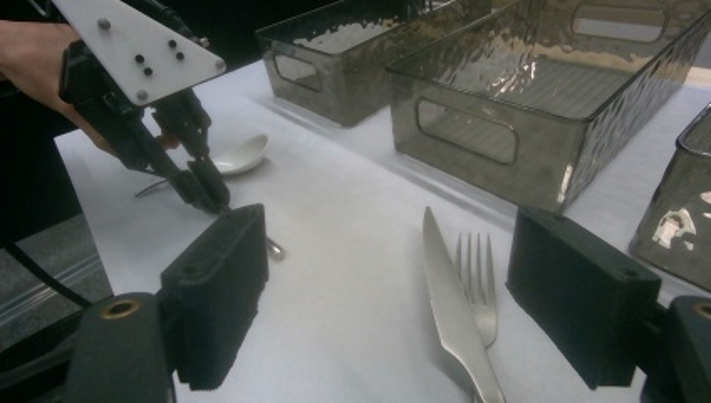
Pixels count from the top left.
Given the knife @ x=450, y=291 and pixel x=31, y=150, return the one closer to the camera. The knife @ x=450, y=291.
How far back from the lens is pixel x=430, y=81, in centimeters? 25.6 centimeters.
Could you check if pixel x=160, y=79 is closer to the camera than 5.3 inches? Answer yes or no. No.
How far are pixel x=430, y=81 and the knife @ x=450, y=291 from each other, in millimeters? 146 millimeters.
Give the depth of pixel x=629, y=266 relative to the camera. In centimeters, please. 7.0 centimeters.
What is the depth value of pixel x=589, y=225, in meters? 0.237 meters.
